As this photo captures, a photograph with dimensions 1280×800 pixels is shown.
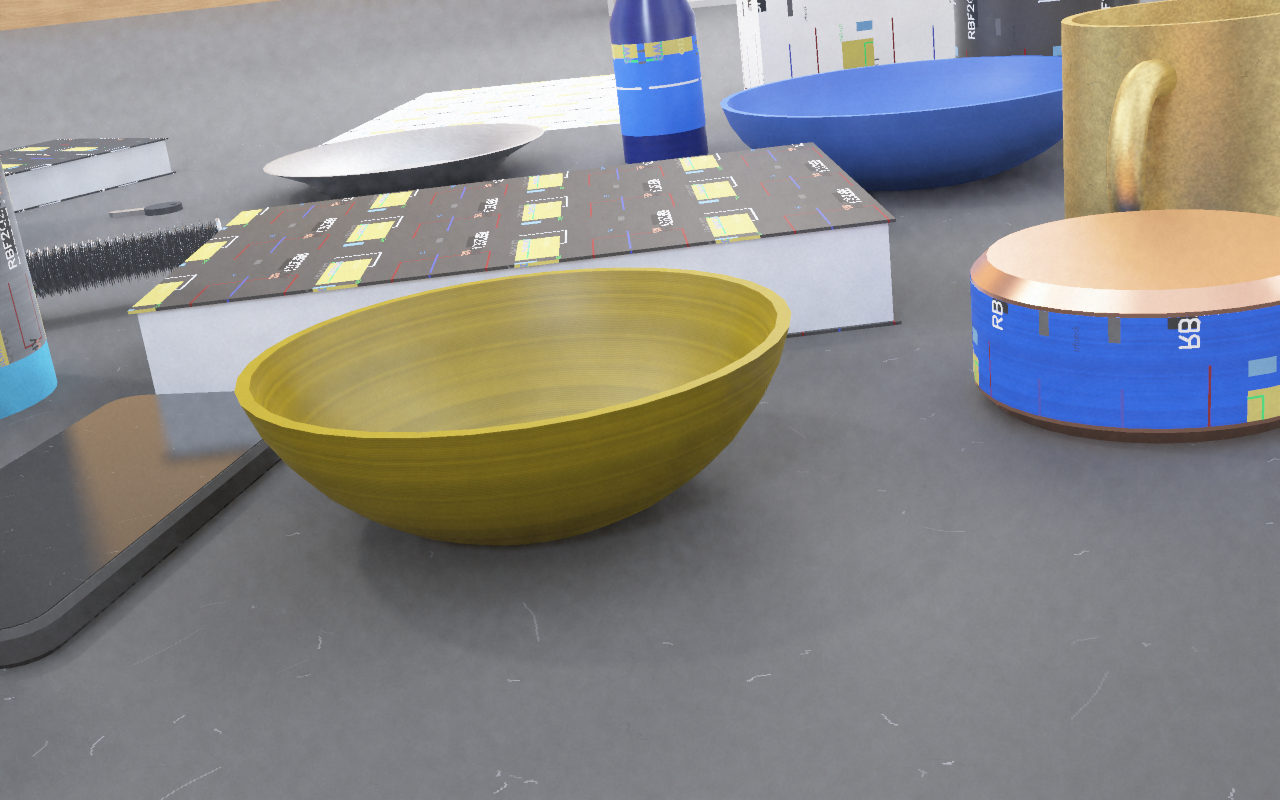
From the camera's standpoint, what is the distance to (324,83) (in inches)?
55.75

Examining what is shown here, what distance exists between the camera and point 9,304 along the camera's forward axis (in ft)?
1.424

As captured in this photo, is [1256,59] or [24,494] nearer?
[24,494]

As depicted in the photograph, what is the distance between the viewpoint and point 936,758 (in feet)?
0.692

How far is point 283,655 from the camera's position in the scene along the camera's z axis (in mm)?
265

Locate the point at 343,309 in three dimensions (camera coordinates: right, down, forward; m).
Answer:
(-0.086, -0.026, 0.413)

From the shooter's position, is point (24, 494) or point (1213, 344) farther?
point (24, 494)

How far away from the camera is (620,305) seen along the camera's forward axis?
1.194 feet

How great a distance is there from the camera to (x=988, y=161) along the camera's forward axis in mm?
572

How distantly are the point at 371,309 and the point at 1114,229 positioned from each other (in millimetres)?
186

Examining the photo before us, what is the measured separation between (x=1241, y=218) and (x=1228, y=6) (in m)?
0.135

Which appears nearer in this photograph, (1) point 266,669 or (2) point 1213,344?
(1) point 266,669

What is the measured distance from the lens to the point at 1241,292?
300 millimetres

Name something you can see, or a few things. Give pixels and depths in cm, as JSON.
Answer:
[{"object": "bolt", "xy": [114, 259], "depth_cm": 54.6}, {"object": "mug", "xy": [1191, 112], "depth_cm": 40.1}]

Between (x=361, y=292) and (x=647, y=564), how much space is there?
0.538 ft

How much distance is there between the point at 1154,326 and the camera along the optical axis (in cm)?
30.1

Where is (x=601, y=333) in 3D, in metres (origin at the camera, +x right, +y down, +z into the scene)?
(-0.010, -0.017, 0.364)

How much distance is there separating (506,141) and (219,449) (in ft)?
1.516
